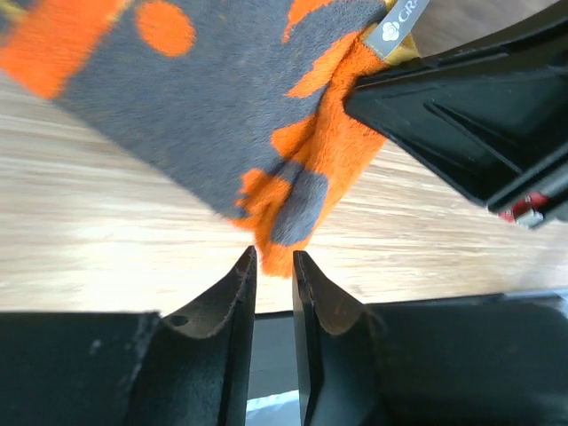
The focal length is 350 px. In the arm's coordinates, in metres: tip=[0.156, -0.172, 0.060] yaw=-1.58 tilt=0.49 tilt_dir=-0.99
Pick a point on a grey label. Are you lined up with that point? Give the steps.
Grey label: at (399, 21)
Where the gripper would land: (246, 210)
Offset right in the image ~ 0.068 m
Offset up in the image ~ 0.084 m
Image right, in the arm's axes = (cos(yaw), sin(yaw)) = (cos(-1.58), sin(-1.58)) = (-0.009, -1.000)
Image up, in the arm's axes = (-sin(yaw), cos(yaw)) = (1.000, -0.009)
Move = offset right * image right + offset up * image up = 0.068 * (-0.009, -1.000) + 0.084 * (1.000, -0.009) = (0.083, -0.069) m
Goal = tip + move = (0.156, -0.172) + (0.083, -0.069) = (0.239, -0.241) m
Length of the move = sqrt(0.083**2 + (-0.069)**2) = 0.108 m
Lined up (within 0.02 m)? 0.108 >= 0.02, so no
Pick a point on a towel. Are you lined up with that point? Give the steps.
Towel: at (224, 92)
Where the gripper would land: (246, 210)
Offset right in the image ~ -0.006 m
Offset up in the image ~ 0.059 m
Image right, in the arm's axes = (cos(yaw), sin(yaw)) = (cos(-1.58), sin(-1.58)) = (-0.009, -1.000)
Image up, in the arm's axes = (-sin(yaw), cos(yaw)) = (1.000, -0.009)
Move = offset right * image right + offset up * image up = -0.006 * (-0.009, -1.000) + 0.059 * (1.000, -0.009) = (0.059, 0.005) m
Goal = tip + move = (0.156, -0.172) + (0.059, 0.005) = (0.215, -0.167) m
Length of the move = sqrt(0.059**2 + 0.005**2) = 0.059 m
Lined up (within 0.02 m)? 0.059 >= 0.02, so no
